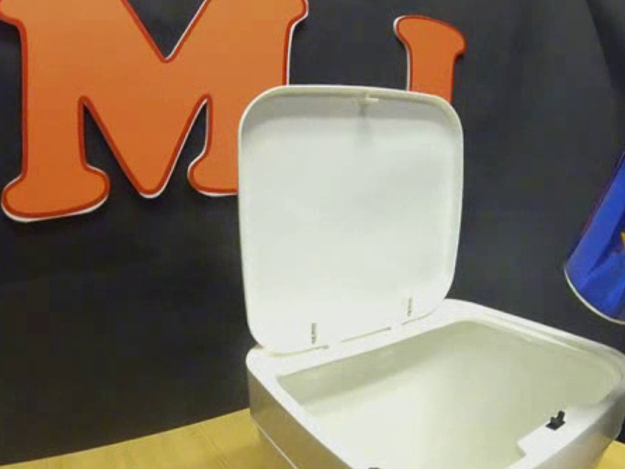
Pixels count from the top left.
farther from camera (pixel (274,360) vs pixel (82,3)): Pixel (82,3)
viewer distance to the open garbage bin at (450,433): 14 inches
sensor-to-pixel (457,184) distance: 13 inches
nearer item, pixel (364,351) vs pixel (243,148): Pixel (243,148)
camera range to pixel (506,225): 32 inches
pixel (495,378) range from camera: 13 inches
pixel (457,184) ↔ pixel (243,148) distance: 7 inches
